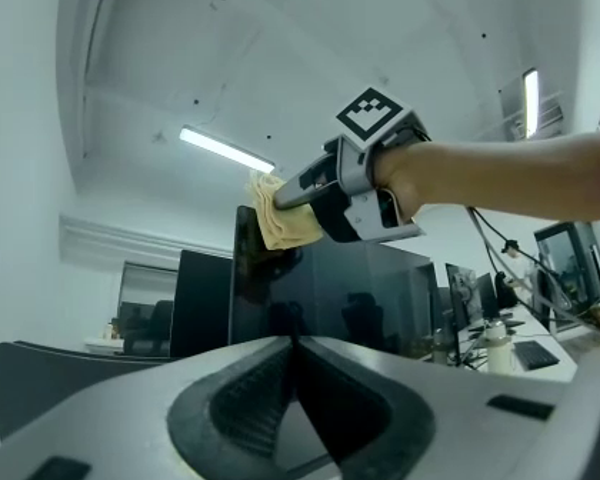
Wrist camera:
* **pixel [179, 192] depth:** 3.18 meters
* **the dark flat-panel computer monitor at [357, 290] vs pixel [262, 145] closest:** The dark flat-panel computer monitor at [357, 290]
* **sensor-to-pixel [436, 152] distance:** 0.18 meters
